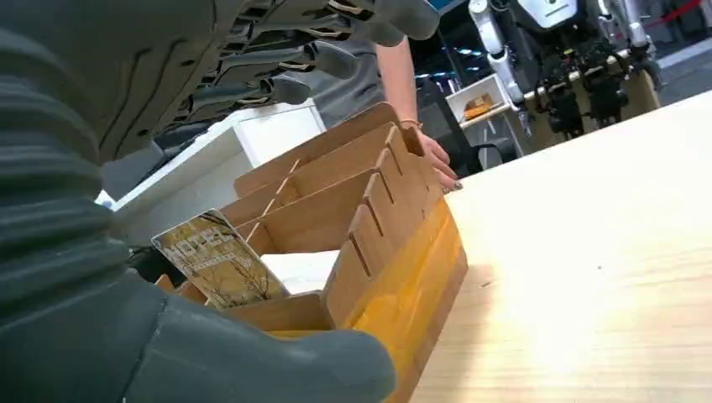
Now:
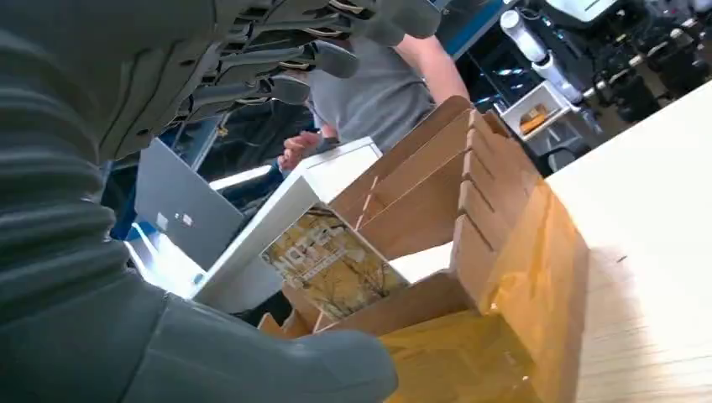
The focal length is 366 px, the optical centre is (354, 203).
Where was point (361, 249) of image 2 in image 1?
[249, 258]
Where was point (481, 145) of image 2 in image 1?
[391, 166]
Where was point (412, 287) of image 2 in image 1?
[289, 299]
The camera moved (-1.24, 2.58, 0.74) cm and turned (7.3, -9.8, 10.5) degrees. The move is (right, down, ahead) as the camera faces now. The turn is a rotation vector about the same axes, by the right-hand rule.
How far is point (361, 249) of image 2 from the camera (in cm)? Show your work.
Match in image 1: (249, 258)
Lens distortion: small
With the camera's turn undone = (249, 258) rotated by (-7.3, 9.8, -10.5) degrees = (328, 317)
Shift in y = 317 - 249 = 68 px
Pixels from centre = 317 - 203 = 114 px
Depth = (focal length × move down - pixels from centre × move ahead) / shift = (366 × 2.58 - 114 × 0.74) / 68 = (944.28 - 84.36) / 68 = 859.92 / 68 = 12.6 cm
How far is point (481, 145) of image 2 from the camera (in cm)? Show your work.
Match in image 1: (391, 166)
Lens distortion: small
With the camera's turn undone = (391, 166) rotated by (-7.3, 9.8, -10.5) degrees = (452, 200)
Shift in y = 200 - 145 = 55 px
Pixels from centre = 200 - 203 = -3 px
Depth = (focal length × move down - pixels from centre × move ahead) / shift = (366 × 2.58 - (-3) × 0.74) / 55 = (944.28 - (-2.22)) / 55 = 946.5 / 55 = 17.2 cm
